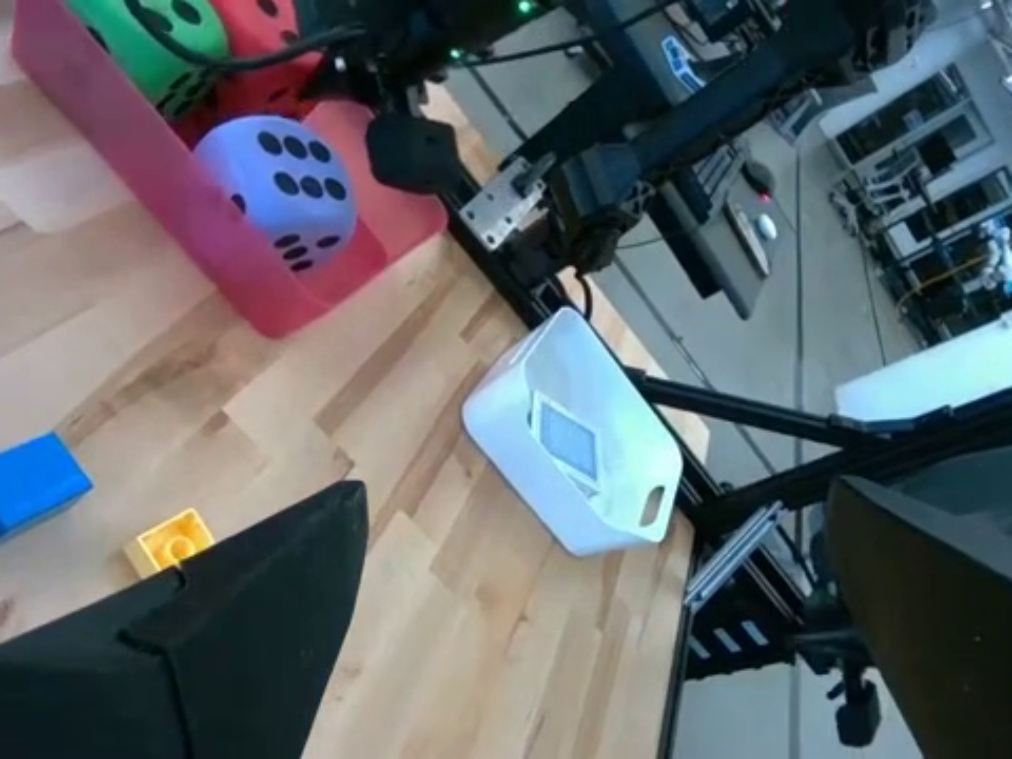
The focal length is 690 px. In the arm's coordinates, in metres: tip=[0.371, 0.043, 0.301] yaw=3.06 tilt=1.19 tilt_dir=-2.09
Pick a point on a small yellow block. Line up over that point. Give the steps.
Small yellow block: at (178, 538)
Going straight down, the gripper lands at: (22, 746)
Error right in the picture ≈ 0.024 m
Error up in the picture ≈ 0.094 m
Picture right, in the arm's axes = (cos(yaw), sin(yaw)) = (cos(3.06), sin(3.06)) = (-0.997, 0.082)
Picture up, in the arm's axes = (-sin(yaw), cos(yaw)) = (-0.082, -0.997)
Move = error right · picture right + error up · picture up = 0.024 · (-0.997, 0.082) + 0.094 · (-0.082, -0.997) = (-0.032, -0.092) m
Target = tip + move = (0.371, 0.043) + (-0.032, -0.092) = (0.339, -0.049) m
Distance to move = √((-0.032)² + (-0.092)²) = 0.097 m
Lined up before moving (within 0.02 m)? 0.097 ≥ 0.02, so no
